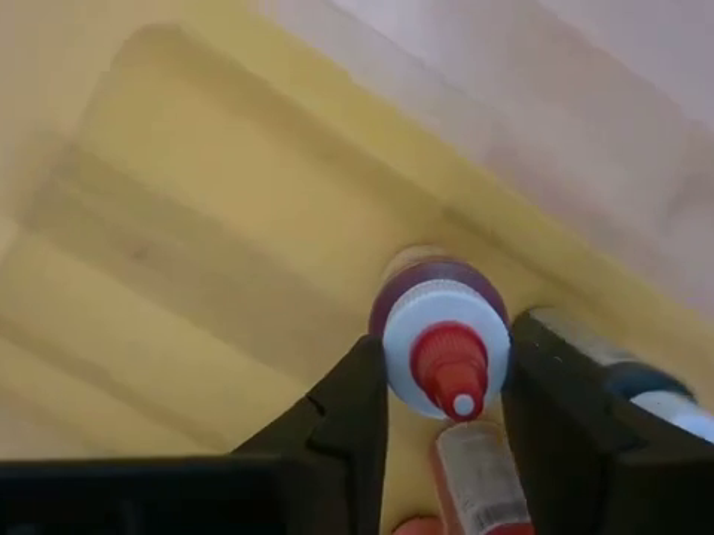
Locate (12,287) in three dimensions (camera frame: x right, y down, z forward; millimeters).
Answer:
(-132, 8, 197)

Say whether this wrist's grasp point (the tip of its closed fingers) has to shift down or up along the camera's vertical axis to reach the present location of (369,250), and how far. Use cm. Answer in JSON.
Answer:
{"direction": "up", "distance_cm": 2.6}

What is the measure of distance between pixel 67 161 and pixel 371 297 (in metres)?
0.125

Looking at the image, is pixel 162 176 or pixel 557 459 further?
pixel 162 176

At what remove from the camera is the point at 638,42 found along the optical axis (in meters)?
0.178

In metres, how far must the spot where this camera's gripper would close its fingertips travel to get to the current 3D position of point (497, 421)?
0.112

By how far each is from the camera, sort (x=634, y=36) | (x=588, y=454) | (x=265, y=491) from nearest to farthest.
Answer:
(x=265, y=491) → (x=588, y=454) → (x=634, y=36)

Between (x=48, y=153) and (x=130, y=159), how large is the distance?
0.030m

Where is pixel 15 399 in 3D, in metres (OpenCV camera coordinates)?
(-0.136, 0.053, 0.204)

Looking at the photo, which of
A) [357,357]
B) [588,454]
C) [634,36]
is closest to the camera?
[588,454]

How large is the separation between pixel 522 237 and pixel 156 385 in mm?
160

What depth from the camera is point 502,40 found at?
0.179 m

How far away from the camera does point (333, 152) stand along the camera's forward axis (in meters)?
0.187

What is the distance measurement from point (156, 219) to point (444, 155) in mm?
113

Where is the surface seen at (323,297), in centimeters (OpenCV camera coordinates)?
(-1.3, 1.2, 19.5)

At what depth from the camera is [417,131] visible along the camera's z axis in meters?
0.185

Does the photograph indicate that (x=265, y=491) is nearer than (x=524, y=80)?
Yes

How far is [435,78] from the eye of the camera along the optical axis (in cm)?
18.2

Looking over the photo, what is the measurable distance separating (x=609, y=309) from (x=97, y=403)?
21.4cm

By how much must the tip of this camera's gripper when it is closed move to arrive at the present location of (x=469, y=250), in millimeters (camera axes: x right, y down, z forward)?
(26, -26, 84)

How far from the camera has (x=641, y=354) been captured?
0.648 feet

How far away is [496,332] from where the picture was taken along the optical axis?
97 millimetres

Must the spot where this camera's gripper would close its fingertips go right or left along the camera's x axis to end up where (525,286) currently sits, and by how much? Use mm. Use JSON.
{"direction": "right", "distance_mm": 50}

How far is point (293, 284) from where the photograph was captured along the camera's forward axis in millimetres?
195

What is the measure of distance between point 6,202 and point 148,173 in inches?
2.12

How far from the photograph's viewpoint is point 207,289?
0.642ft

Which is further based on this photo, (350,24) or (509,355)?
(350,24)
